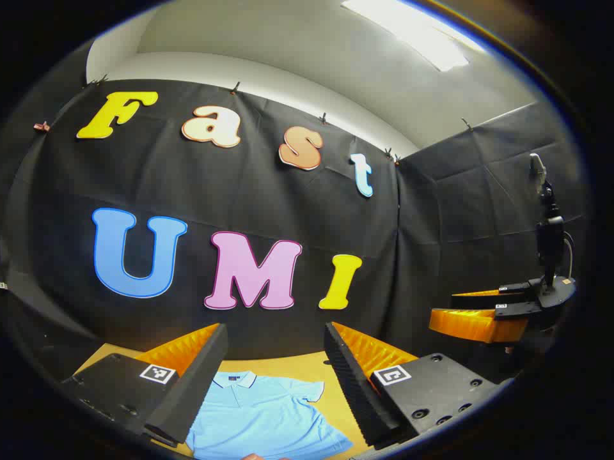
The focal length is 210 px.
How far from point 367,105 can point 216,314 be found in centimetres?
275.1

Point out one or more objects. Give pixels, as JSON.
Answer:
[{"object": "light blue polo shirt", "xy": [267, 415]}]

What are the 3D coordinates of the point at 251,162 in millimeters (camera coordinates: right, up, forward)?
(-214, 303, 755)

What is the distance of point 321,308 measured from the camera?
86.1 cm

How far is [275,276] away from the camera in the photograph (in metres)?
0.748

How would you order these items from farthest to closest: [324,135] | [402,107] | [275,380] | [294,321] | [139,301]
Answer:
[402,107] → [324,135] → [294,321] → [275,380] → [139,301]

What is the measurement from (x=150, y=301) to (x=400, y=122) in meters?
3.077

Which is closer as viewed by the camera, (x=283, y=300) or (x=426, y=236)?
(x=283, y=300)

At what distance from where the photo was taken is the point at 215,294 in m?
0.623

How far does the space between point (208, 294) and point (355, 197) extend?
2.644 feet

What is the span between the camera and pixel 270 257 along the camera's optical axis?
2.434ft

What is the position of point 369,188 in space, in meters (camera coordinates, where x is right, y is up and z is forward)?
(0.331, 0.244, 1.038)

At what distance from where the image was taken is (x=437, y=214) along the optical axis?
3.133 ft

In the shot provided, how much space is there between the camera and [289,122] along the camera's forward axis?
2.902 ft

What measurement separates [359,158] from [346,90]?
1.628m

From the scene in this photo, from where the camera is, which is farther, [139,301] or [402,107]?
[402,107]

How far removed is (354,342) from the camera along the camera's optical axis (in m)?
0.111

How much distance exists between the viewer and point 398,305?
98.2 cm
